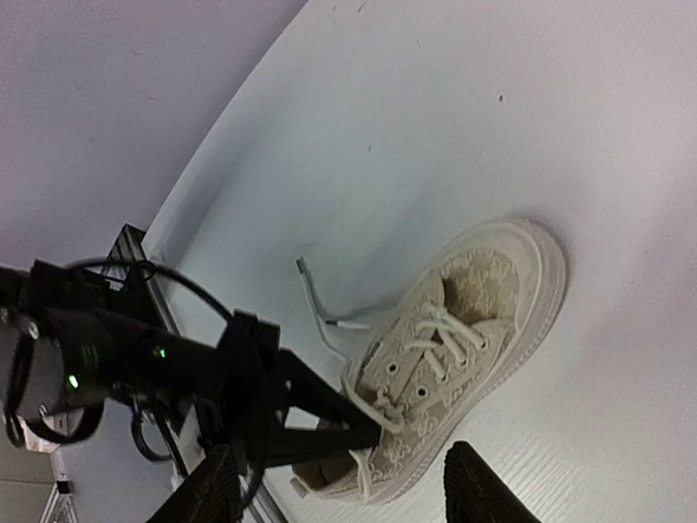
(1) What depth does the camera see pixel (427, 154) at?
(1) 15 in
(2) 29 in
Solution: 1
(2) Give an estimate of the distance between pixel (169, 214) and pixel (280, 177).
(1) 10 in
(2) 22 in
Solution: 1
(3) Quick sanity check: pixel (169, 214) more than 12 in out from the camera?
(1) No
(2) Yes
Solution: 2
